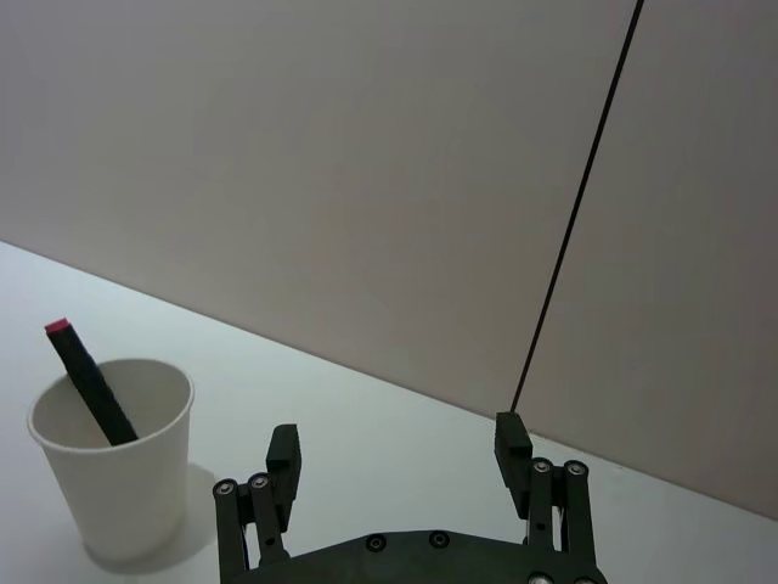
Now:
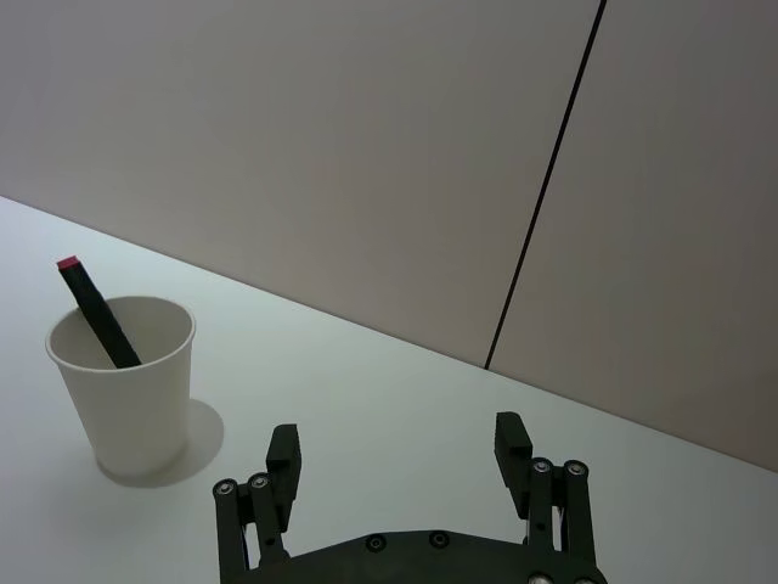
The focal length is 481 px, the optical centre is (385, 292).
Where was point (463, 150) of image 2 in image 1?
[480, 195]
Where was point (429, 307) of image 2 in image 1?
[445, 358]
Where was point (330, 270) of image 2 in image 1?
[339, 320]
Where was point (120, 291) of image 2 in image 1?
[120, 343]
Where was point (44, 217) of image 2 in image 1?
[46, 264]
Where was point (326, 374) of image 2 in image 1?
[336, 433]
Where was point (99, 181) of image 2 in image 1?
[102, 229]
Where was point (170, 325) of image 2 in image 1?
[168, 390]
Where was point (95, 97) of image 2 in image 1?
[100, 145]
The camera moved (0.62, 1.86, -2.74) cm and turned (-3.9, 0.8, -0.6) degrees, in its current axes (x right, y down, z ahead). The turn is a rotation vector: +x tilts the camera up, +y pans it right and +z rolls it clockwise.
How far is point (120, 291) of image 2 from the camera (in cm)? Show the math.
Match in image 1: (120, 343)
Lens distortion: small
With the camera's turn undone = (120, 343) rotated by (3.9, -0.8, 0.6) degrees = (112, 308)
Shift in y = 308 - 291 = 17 px
Pixels from centre = 308 - 292 = 16 px
Depth = (focal length * move down - pixels from centre * move ahead) / shift = (481 * 1.86 - 16 * (-2.74)) / 17 = (894.66 - (-43.84)) / 17 = 938.5 / 17 = 55.2 cm
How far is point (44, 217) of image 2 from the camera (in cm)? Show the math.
Match in image 1: (46, 264)
Lens distortion: small
With the camera's turn undone = (46, 264) rotated by (3.9, -0.8, 0.6) degrees = (34, 227)
Shift in x = 34 - 44 = -10 px
Pixels from centre = 34 - 385 = -351 px
Depth = (focal length * move right - pixels from centre * move ahead) / shift = (481 * 0.62 - (-351) * (-2.74)) / (-10) = (298.22 - 961.74) / (-10) = -663.52 / (-10) = 66.4 cm
